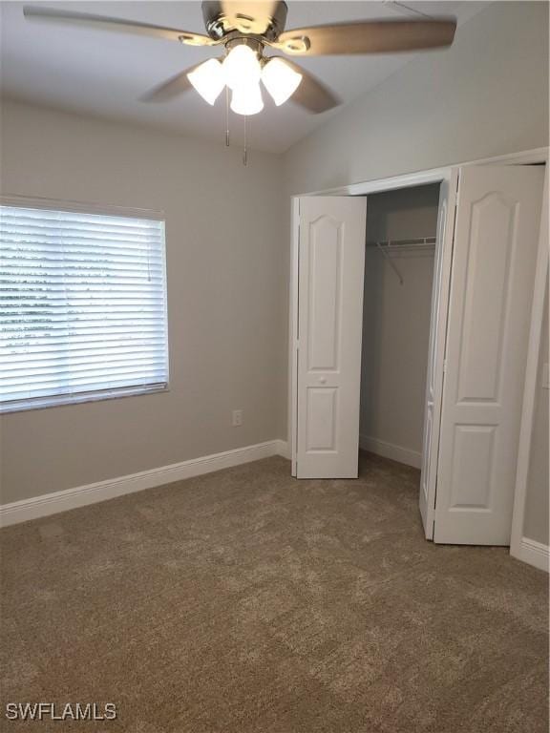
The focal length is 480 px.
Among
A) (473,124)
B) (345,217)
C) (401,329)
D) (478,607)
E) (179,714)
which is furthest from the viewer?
(401,329)

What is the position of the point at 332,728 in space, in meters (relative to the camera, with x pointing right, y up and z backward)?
(0.20, -1.26, -1.68)

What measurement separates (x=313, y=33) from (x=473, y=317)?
1.67 meters

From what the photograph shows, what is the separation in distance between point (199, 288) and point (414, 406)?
6.65 ft

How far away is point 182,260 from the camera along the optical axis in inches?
142

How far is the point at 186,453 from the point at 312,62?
9.29 feet

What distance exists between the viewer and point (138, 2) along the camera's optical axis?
2.16 m

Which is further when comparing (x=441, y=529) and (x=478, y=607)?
(x=441, y=529)

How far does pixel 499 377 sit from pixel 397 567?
118 centimetres

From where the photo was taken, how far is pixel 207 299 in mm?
3777

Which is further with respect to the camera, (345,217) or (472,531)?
(345,217)

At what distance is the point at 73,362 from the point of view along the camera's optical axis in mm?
3225

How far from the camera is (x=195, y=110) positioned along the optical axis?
3.14 m

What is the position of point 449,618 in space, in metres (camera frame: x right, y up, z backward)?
(0.80, -1.16, -2.22)

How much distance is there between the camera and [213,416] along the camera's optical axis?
3.96m

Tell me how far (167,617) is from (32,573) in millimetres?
860

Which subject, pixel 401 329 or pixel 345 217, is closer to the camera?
pixel 345 217

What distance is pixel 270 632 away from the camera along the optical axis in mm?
2129

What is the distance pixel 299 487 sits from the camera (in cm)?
364

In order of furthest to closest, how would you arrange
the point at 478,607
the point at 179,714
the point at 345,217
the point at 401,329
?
1. the point at 401,329
2. the point at 345,217
3. the point at 478,607
4. the point at 179,714

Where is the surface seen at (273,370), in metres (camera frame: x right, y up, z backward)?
(-0.01, -0.04, -4.30)

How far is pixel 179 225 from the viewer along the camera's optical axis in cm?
354

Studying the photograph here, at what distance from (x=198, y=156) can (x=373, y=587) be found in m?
3.09
